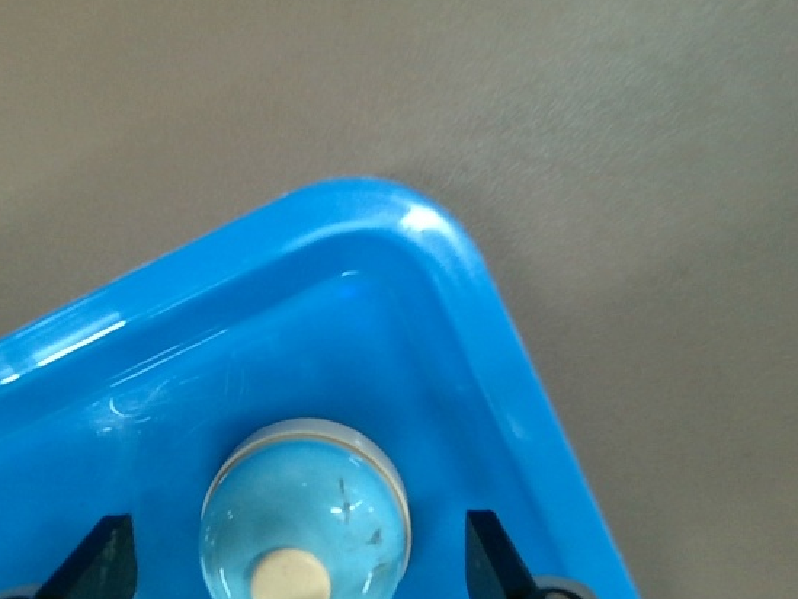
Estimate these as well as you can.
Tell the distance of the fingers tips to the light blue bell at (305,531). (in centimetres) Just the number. 1.6
